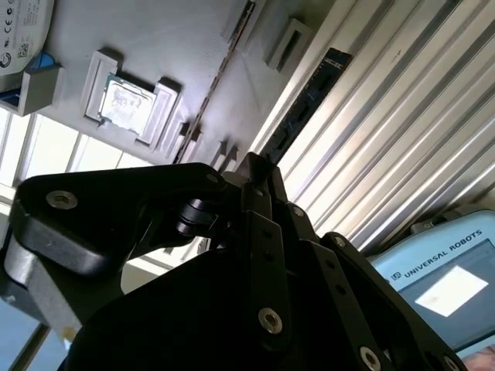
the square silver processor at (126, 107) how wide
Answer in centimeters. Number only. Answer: 3.6
